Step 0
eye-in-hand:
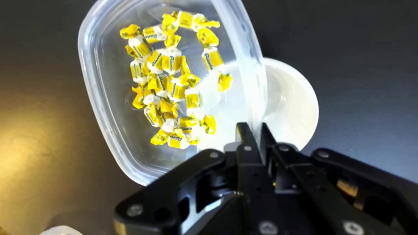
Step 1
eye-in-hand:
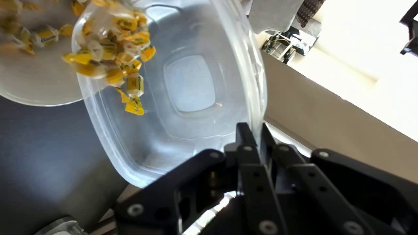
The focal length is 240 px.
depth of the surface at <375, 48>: 120.5 in
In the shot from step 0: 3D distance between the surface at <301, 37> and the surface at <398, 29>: 4.6 in
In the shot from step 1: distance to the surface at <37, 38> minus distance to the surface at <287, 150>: 4.5 in
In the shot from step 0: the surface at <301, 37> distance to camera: 12.3 in
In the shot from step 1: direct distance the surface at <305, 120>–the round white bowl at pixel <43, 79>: 29.0 in
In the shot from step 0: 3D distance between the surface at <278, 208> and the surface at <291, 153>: 2.1 in
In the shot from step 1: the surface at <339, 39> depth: 130.7 in
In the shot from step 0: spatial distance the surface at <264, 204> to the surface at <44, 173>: 20.1 in
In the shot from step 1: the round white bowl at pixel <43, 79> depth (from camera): 9.4 in
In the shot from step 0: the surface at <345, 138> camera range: 15.0 in
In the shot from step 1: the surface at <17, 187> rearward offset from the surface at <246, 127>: 7.6 in
